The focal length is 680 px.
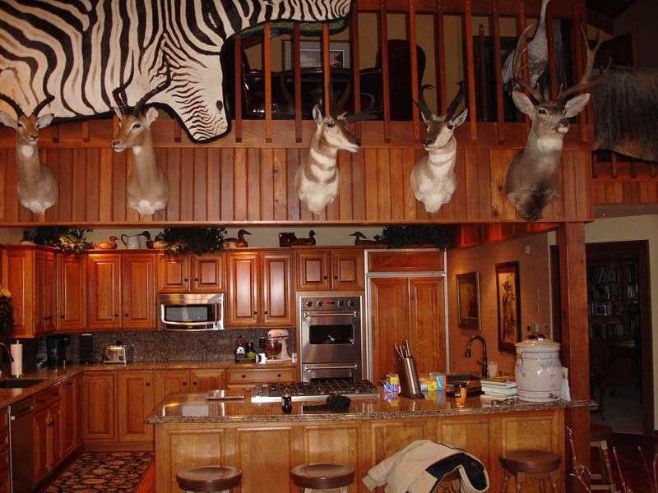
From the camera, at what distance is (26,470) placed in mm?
5473

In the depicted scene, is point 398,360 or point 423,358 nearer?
point 398,360

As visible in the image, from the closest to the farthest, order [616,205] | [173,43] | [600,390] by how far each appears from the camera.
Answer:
[173,43], [616,205], [600,390]

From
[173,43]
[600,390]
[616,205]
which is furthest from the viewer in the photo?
[600,390]

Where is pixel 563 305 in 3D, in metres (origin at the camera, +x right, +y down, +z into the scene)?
(1.67, 0.42, 4.84)

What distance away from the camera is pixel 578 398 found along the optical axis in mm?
4754

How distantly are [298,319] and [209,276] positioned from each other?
112cm

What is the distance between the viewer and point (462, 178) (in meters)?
4.62

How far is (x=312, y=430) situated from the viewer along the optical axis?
447 cm

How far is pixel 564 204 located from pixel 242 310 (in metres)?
4.15

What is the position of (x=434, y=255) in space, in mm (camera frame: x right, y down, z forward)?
(1263, 113, 8109)

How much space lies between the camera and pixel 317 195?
430 cm

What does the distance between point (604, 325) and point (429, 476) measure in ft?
18.9

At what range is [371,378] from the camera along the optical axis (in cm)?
776

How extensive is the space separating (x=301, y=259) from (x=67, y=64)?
13.1ft

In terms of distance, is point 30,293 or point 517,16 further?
point 30,293

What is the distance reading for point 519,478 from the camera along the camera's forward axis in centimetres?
420

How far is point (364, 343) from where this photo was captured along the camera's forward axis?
782 centimetres

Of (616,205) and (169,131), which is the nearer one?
(169,131)

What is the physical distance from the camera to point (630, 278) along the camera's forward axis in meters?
8.02

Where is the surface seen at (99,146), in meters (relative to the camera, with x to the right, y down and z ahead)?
(-1.46, -0.64, 4.33)

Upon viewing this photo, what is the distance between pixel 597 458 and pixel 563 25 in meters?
4.03

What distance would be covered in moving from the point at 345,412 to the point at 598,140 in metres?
3.19
